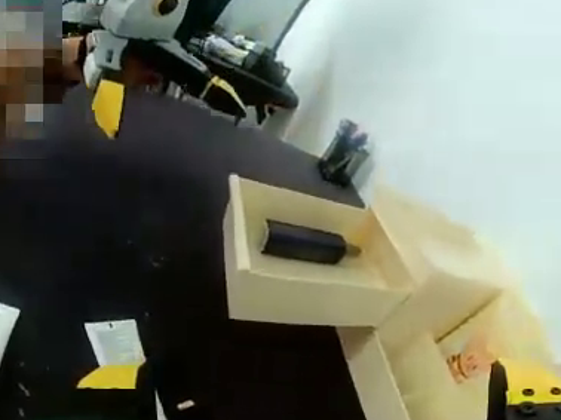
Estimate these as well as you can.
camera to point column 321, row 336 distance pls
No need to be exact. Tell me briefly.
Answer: About 33 cm.
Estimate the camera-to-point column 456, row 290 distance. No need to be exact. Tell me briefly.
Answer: The camera is 27 cm from point column 456, row 290.
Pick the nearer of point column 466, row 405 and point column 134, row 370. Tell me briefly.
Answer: The closer one is point column 134, row 370.
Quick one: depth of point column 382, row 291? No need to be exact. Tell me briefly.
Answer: That's 25 cm.
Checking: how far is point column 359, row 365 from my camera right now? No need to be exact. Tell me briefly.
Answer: The camera is 29 cm from point column 359, row 365.
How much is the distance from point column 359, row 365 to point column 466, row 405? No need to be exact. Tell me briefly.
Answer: Estimated: 12 cm.
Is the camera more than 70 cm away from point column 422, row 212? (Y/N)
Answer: N
